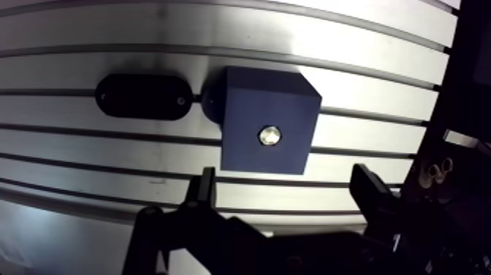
- If the image were flipped so that left becomes right, which side of the blue block at (273, 99) would the black oval fixture at (149, 96) be on, left or right?
- right
- Would turning the camera right swing it away from or toward the black oval fixture at (149, 96)?
- away from
